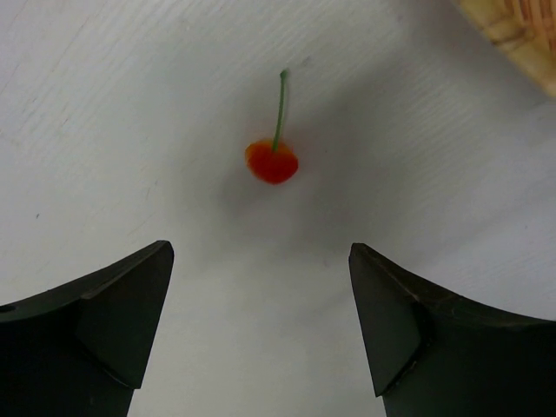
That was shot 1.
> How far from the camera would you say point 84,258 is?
23 cm
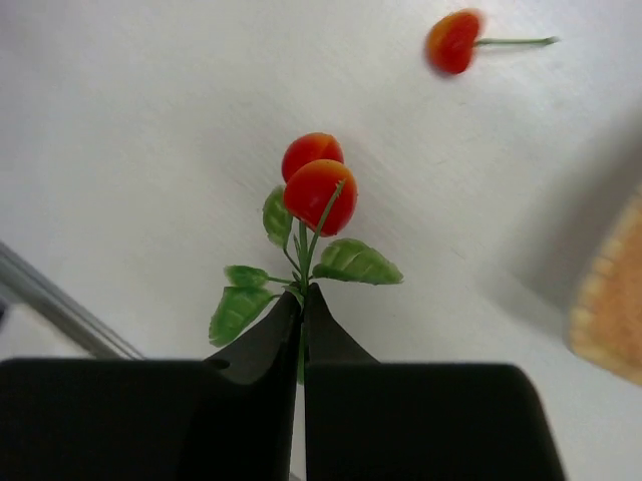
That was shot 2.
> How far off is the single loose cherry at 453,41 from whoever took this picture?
17 cm
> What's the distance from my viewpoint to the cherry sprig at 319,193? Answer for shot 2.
13 cm
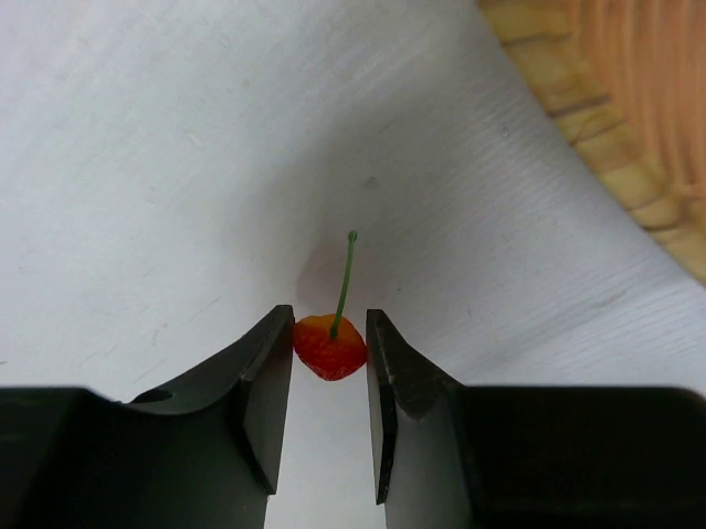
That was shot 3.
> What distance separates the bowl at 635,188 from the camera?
9 cm
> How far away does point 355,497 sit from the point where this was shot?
27 cm
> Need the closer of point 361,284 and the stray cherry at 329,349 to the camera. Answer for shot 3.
the stray cherry at 329,349
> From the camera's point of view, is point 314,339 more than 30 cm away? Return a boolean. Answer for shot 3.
false
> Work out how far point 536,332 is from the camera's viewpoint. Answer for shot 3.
17 cm
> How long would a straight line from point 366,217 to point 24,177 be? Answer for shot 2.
23 cm
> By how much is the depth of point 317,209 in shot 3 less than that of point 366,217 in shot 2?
8 cm
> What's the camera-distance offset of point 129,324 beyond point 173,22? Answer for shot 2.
7 cm
